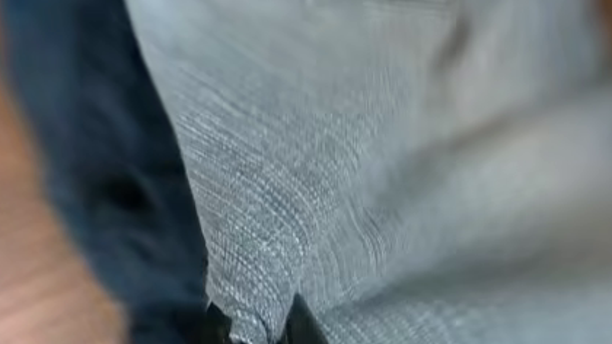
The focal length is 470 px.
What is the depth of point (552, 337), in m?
0.22
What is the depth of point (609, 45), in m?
0.27
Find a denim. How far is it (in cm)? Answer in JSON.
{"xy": [462, 184], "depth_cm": 23.8}
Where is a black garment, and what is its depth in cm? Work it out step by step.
Pixel: (80, 83)
Endpoints: (38, 142), (161, 103)
Apparent size = √((161 − 38)² + (142 − 103)²) = 129 px
Actual size ≈ 6.8 cm
Depth = focal length × actual size ÷ apparent size = 470 × 6.8 ÷ 129 = 24.8 cm
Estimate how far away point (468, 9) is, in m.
0.27
